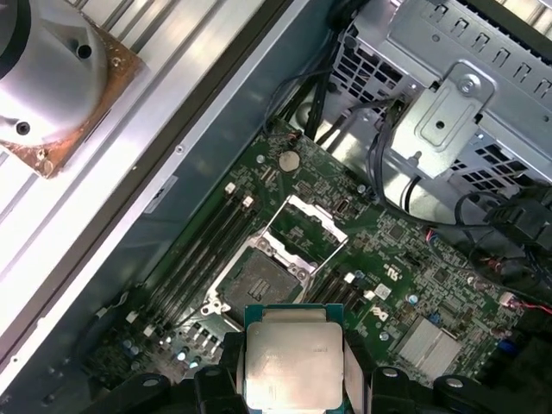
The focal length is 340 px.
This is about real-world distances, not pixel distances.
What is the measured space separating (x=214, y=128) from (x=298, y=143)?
5.90 inches

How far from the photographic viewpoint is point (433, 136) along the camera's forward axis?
0.25 m

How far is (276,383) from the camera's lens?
147 mm

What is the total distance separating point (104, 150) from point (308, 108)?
214 millimetres

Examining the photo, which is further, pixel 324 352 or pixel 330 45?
pixel 330 45

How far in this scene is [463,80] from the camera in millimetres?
250

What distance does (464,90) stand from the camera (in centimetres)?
25.0

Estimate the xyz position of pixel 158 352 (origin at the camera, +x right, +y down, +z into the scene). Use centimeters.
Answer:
(-10.9, 13.3, 32.0)

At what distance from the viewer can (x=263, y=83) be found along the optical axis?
231 millimetres

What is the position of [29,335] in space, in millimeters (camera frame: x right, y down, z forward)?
(-126, 64, 175)

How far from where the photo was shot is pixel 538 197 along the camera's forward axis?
0.26 m

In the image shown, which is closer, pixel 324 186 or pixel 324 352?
pixel 324 352

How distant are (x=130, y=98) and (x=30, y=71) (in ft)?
0.31

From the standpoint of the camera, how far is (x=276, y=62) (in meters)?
0.23

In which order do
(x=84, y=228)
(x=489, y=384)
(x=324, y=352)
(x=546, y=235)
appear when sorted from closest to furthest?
(x=324, y=352) → (x=84, y=228) → (x=546, y=235) → (x=489, y=384)

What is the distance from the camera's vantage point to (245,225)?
0.32m

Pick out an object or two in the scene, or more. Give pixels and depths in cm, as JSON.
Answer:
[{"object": "socket", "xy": [260, 280], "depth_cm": 32.1}]

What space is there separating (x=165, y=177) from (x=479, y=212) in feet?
1.02
